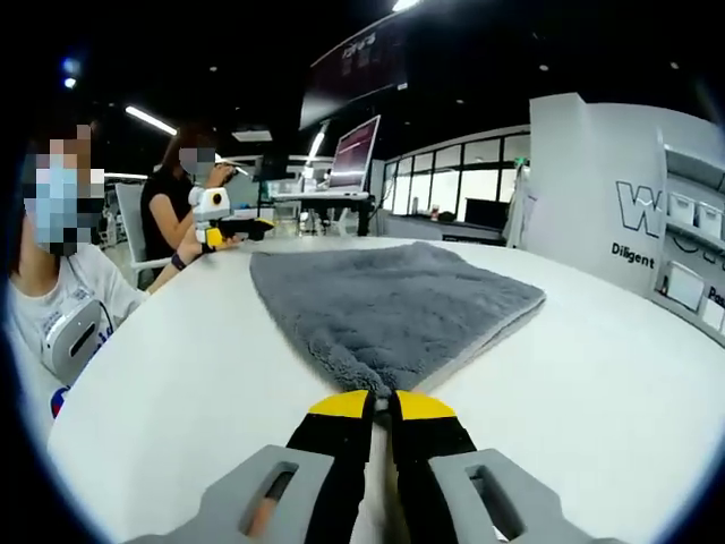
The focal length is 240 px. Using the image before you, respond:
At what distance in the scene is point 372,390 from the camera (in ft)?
0.38

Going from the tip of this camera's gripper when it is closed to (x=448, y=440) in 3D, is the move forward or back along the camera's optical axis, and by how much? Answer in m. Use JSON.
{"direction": "back", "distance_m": 0.060}

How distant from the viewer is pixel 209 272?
0.32m

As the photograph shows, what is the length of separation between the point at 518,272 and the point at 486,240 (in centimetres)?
224.7

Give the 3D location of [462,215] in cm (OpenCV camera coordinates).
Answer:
(174.4, -133.9, 445.9)

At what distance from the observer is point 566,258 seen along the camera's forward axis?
6.378 feet

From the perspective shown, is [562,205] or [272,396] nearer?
[272,396]

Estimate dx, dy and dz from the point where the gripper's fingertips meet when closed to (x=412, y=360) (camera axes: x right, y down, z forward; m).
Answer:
(0.012, -0.007, 0.014)

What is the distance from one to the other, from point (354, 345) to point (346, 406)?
66 mm

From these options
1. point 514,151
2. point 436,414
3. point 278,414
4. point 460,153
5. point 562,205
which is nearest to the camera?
point 436,414

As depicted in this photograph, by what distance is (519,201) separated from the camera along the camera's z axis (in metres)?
2.13

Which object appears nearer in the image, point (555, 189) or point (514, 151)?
point (555, 189)

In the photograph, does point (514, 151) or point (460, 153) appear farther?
point (460, 153)

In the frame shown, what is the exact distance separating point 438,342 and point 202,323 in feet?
0.68

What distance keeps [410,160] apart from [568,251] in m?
4.99

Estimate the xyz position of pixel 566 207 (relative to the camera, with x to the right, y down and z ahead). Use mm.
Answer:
(2024, -792, 1847)

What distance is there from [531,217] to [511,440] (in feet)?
9.37

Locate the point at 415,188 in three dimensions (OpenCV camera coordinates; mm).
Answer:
(1020, -2425, 5803)

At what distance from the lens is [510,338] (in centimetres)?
19.7

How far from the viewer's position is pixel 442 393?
12.9cm

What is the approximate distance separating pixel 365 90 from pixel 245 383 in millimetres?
763

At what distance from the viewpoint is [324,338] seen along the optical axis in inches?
6.22

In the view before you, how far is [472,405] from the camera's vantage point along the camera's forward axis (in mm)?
122

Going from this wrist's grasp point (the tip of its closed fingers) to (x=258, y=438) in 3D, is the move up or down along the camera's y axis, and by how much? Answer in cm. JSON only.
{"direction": "down", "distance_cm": 2.1}

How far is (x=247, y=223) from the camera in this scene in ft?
1.48

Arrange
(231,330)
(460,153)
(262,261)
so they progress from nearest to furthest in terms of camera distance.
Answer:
(231,330) < (262,261) < (460,153)

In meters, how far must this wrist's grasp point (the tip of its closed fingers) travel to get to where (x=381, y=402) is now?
0.02
